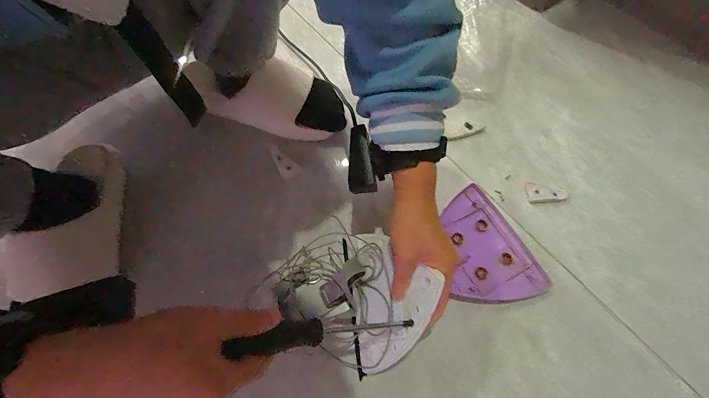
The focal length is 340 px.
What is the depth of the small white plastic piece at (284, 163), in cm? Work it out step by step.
Edge pixels: (268, 145), (299, 172)
Real span ~ 6.2 cm
Apparent span = sqrt((299 - 268)**2 + (172 - 145)**2) = 41 px
Distance from the camera = focal length * real span / apparent span = 340 * 6.2 / 41 = 51.4 cm
